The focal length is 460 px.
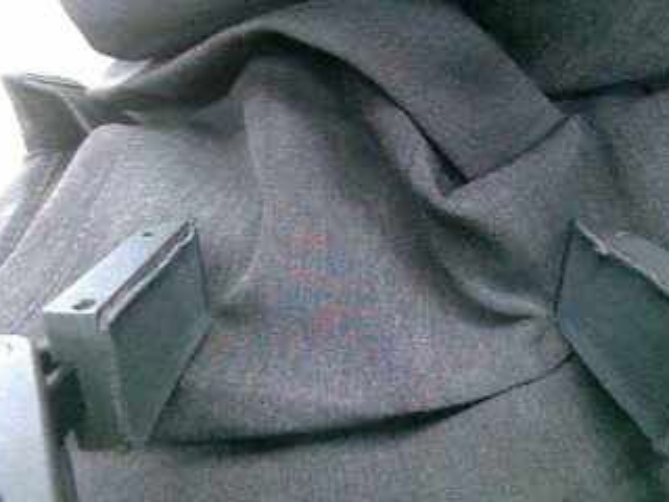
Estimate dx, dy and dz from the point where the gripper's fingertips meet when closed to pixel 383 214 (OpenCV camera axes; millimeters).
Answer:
(-2, -11, 3)

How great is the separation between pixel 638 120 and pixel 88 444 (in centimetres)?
12.6

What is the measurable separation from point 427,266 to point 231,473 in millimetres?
64

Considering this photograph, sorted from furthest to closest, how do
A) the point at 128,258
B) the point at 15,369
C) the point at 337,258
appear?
the point at 337,258 → the point at 128,258 → the point at 15,369

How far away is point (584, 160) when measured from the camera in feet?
0.33

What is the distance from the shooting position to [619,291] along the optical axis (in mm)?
83

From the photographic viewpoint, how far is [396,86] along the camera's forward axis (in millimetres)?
102

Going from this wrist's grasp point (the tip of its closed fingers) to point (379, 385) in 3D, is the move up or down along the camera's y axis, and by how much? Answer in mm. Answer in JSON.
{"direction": "down", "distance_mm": 27}

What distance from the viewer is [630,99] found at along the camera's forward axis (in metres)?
0.10

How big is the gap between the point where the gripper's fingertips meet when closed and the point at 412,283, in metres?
0.008

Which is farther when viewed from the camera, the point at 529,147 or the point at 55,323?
the point at 529,147

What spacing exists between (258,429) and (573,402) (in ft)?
0.22

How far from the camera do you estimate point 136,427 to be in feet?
0.26

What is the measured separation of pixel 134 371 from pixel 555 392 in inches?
3.29

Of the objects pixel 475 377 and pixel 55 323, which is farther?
pixel 475 377

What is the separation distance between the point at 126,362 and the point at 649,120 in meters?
0.12

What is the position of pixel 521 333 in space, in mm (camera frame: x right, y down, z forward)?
(42, 19, 100)

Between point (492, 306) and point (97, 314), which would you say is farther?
point (492, 306)

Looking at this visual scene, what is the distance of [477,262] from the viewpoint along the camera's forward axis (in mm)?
102

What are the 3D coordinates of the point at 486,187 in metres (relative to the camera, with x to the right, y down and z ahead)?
(0.034, -0.014, 0.099)

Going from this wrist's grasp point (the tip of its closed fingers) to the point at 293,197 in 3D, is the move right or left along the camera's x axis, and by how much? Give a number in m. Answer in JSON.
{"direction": "left", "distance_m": 0.024}

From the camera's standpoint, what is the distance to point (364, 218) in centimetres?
11.4

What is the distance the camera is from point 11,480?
0.05m

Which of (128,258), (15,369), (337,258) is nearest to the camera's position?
(15,369)

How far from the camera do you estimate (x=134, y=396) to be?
78 millimetres

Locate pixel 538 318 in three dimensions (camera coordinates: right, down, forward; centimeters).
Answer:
(4.7, 1.6, 10.2)

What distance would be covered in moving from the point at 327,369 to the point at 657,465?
6.9cm
